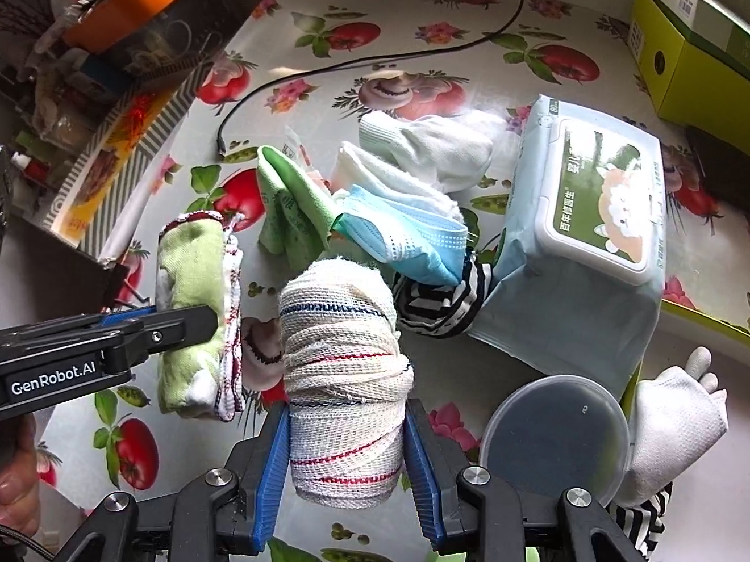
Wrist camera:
**If the picture were mirrored top-to-bottom, would the round grey lid then sit nearer the bottom edge than the wet wipes pack?**
no

**If the round grey lid were in the middle of the frame, which direction, left or right, would the camera turn to put the black-and-white striped sock at (441, 303) there instead?**
left

**Treating the image as a 2D array with row 0 at the bottom, is the round grey lid in a lower-numbered row than the black-and-white striped sock at (441, 303)?**
yes

**If the blue face mask and the wet wipes pack were packed in a box in reverse order from how the photo shows them, which side would the blue face mask be on, left or right?**
right

**A vertical partition drawn in the image halfway between the round grey lid and the black-and-white striped sock at (441, 303) splits the picture in two. Which part holds the black-and-white striped sock at (441, 303): right or left?**
left

**Pulling the wet wipes pack to centre it in the picture: is the leading edge its left or right side?**
left

